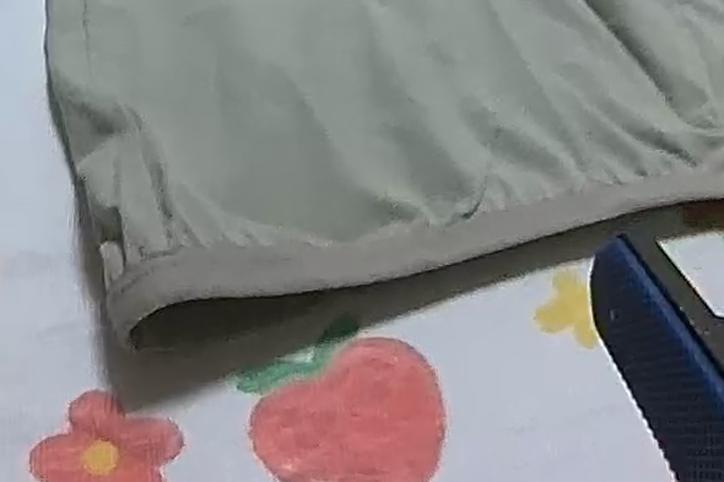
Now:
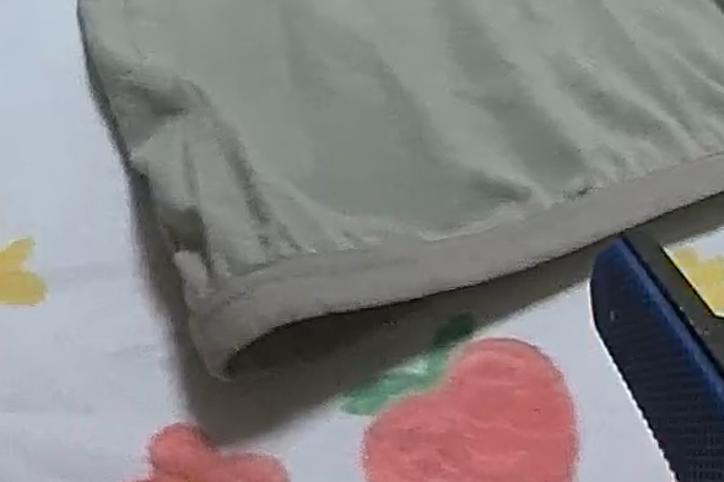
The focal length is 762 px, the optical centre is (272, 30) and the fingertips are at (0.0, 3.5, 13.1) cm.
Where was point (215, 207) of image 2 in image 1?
[133, 207]
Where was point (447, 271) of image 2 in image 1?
[332, 273]
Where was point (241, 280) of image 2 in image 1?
[146, 264]
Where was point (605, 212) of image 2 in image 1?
[488, 232]
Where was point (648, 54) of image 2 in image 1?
[553, 96]
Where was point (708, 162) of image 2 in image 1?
[595, 194]
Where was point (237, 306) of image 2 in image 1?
[141, 285]
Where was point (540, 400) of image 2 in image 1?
[412, 393]
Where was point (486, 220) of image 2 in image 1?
[375, 233]
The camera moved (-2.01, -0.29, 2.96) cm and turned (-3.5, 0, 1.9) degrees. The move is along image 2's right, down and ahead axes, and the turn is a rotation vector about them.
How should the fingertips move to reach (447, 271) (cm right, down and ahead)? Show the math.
Same point in image 1: (332, 273)
Lens distortion: large, but it mostly cancels out here
With the camera's turn undone = (332, 273) rotated by (3.5, 0, -1.9) degrees = (338, 221)
Disparity in x = 338 - 447 = -109 px
Pixels from centre = 338 - 272 = 66 px
Depth = (focal length * move right - pixels from centre * move ahead) / disparity = (762 * (-2.01) - 66 * 2.96) / (-109) = (-1531.62 - 195.36) / (-109) = -1726.98 / (-109) = 15.8 cm
Right of the camera ~ 3.8 cm
Down from the camera ~ 5.3 cm
From the fingertips = (right, down, depth) - fingertips = (3.8, 5.3, 15.8) - (0.0, 3.5, 13.1) = (3.8, 1.8, 2.7) cm
Would the fingertips close on that exact spot? no
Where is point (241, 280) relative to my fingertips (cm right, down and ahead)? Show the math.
Same point in image 1: (146, 264)
Lens distortion: small
With the camera's turn undone = (146, 264) rotated by (3.5, 0, -1.9) degrees = (155, 218)
Disparity in x = 155 - 241 = -86 px
Pixels from centre = 155 - 272 = -117 px
Depth = (focal length * move right - pixels from centre * move ahead) / disparity = (762 * (-2.01) - (-117) * 2.96) / (-86) = (-1531.62 - (-346.32)) / (-86) = -1185.3 / (-86) = 13.8 cm
Right of the camera ~ -0.6 cm
Down from the camera ~ 4.7 cm
From the fingertips = (right, down, depth) - fingertips = (-0.6, 4.7, 13.8) - (0.0, 3.5, 13.1) = (-0.6, 1.2, 0.7) cm
Would the fingertips close on that exact spot? maybe
